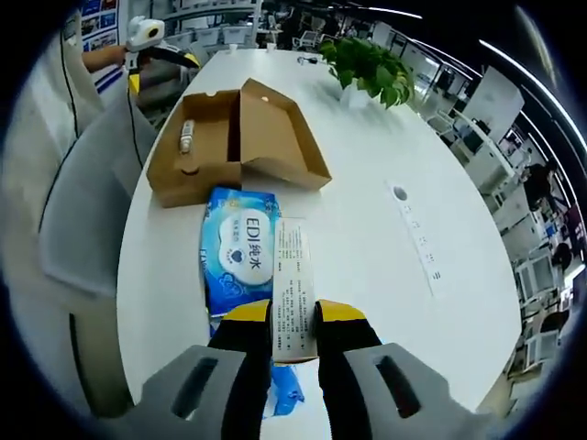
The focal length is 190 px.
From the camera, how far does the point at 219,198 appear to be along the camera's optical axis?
0.876 ft

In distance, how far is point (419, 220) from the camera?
1.253 ft

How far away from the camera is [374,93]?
1.717ft

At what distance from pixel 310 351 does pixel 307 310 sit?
0.03 meters

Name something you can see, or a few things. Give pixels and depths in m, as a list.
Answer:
- wipes pack (237,247): 0.240 m
- narrow white carton (293,288): 0.119 m
- shoe box (229,137): 0.413 m
- leafy potted plant (367,64): 0.446 m

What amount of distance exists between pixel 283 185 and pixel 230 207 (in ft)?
0.42

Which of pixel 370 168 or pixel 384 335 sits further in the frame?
pixel 370 168

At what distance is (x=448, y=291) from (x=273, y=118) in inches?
22.11

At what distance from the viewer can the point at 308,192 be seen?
0.36 m

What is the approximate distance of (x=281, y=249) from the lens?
14.1 cm

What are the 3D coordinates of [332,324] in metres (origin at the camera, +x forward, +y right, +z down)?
(0.082, 0.018, 0.052)

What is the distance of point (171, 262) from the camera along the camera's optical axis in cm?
25.0

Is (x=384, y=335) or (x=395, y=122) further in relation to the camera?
(x=395, y=122)

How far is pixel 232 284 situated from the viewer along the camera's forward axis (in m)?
0.21

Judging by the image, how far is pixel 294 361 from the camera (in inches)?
3.47

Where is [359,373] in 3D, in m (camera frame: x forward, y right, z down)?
(0.045, 0.021, 0.051)

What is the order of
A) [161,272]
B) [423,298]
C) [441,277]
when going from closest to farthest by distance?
[161,272] → [423,298] → [441,277]
